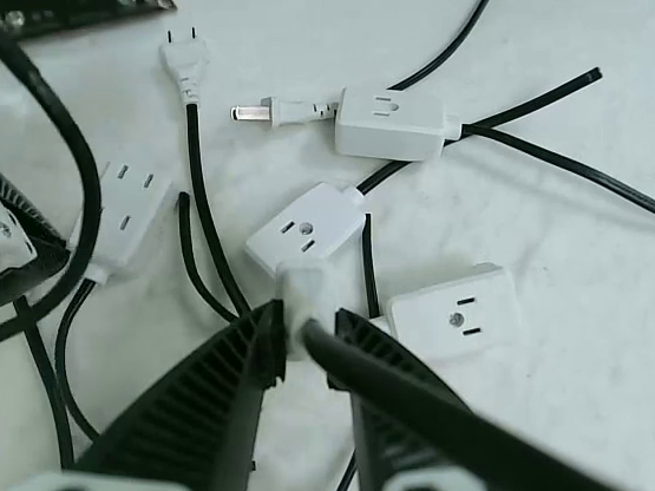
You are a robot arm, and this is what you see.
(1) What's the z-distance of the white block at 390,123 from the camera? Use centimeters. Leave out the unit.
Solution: 24.3
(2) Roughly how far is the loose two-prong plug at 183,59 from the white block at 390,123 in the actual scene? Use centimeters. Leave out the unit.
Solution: 12.4
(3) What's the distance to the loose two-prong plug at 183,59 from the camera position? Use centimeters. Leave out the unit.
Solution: 29.0
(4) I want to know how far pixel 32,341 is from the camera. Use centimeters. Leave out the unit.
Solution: 22.4
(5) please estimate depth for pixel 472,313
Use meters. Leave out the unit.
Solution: 0.215
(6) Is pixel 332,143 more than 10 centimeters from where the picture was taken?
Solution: Yep
